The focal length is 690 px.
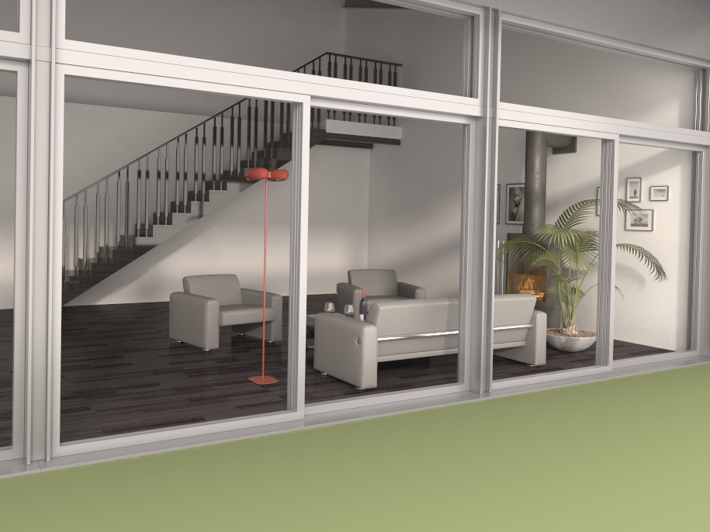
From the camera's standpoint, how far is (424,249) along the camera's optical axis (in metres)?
11.5

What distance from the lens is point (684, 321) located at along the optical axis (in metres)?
7.52

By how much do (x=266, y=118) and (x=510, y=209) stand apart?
399cm

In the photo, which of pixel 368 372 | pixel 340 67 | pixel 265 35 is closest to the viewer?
pixel 368 372

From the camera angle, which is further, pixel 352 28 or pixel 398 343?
pixel 352 28

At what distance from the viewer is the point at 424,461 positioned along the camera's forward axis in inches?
159

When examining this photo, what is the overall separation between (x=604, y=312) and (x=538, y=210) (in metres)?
2.36

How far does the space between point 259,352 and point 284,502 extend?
3.72m

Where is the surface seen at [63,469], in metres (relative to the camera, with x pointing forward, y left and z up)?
(3.80, 1.58, -1.10)

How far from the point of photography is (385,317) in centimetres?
565

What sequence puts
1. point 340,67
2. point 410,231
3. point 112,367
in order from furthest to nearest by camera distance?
point 340,67
point 410,231
point 112,367

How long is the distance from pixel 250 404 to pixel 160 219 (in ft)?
19.7

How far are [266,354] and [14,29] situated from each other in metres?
7.18

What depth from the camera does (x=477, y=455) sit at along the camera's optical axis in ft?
13.6

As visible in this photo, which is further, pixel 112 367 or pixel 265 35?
pixel 265 35

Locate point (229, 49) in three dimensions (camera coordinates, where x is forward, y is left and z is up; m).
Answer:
(12.26, 2.27, 3.92)

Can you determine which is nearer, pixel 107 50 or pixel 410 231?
pixel 107 50

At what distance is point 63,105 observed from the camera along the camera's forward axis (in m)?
3.79

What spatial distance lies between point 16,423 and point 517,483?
2761 millimetres

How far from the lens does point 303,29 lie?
12995 mm

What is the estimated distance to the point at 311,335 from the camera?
736 centimetres

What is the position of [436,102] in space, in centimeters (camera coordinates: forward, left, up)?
(513, -62, 123)

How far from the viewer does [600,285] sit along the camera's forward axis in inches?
254
